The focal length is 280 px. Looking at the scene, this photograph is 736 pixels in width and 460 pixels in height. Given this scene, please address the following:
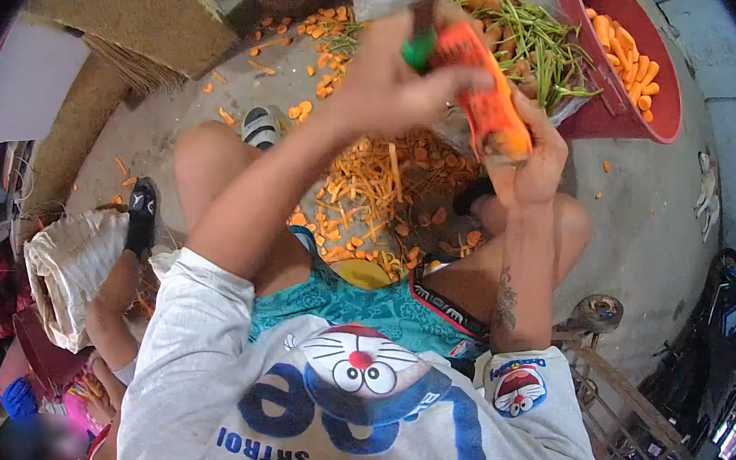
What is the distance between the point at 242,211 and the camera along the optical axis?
0.243 m

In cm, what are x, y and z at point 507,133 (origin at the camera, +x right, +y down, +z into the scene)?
(11.7, -8.2, 20.1)

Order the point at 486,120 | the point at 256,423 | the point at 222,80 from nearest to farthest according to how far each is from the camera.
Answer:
the point at 256,423, the point at 486,120, the point at 222,80

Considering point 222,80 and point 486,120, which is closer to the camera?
point 486,120

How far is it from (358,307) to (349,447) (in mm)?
277

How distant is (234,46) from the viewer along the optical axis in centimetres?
68.7

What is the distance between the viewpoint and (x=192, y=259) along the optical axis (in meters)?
0.234

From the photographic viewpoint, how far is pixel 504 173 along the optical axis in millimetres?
245

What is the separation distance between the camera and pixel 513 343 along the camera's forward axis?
0.302 m

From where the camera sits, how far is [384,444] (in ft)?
0.615

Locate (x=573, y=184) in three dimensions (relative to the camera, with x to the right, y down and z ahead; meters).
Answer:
(0.783, -0.184, 0.827)

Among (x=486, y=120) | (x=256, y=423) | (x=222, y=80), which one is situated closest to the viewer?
(x=256, y=423)

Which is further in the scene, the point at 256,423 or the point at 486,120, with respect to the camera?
the point at 486,120

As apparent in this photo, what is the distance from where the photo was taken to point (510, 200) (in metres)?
0.254

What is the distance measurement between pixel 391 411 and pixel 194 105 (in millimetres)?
1006

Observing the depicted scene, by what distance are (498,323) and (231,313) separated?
320mm

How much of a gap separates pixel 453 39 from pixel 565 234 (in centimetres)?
29.3

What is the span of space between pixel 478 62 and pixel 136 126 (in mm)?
1177

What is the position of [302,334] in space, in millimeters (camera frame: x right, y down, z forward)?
(-88, 139, 341)

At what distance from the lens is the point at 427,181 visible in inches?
31.44

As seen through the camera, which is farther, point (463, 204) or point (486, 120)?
point (463, 204)

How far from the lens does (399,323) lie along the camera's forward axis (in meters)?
0.414

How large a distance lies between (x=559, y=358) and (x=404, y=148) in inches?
26.26
